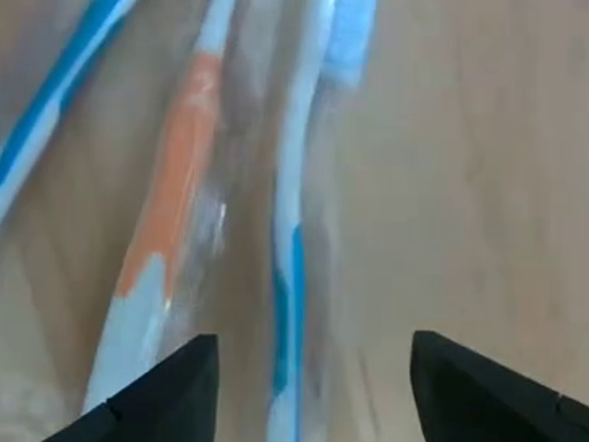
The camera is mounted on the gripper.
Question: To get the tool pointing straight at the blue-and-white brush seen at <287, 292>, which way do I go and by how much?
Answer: 8 millimeters to the left, 6 millimeters up

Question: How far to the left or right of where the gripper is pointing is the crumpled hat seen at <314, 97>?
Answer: Can't see any crumpled hat

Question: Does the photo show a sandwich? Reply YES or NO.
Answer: NO

